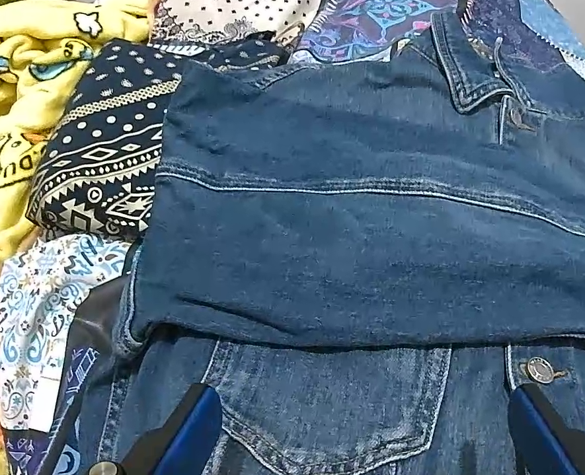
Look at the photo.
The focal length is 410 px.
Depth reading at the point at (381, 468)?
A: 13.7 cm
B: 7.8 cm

A

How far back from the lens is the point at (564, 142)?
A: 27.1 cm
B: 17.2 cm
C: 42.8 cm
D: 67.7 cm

A

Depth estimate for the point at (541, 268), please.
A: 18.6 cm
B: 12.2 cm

A

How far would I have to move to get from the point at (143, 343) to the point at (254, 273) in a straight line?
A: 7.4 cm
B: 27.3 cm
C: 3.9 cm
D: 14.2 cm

A

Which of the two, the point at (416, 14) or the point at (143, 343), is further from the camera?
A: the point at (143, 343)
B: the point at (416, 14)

B

